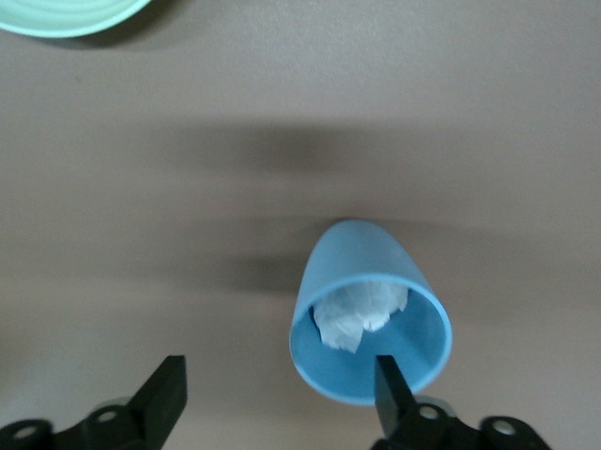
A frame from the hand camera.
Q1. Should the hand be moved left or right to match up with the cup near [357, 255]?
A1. Confirmed: right.

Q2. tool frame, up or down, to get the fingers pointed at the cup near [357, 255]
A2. It's up in the gripper's frame.

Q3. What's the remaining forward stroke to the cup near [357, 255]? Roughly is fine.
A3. It's 3 cm.

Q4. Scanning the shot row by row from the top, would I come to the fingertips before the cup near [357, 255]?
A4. No.

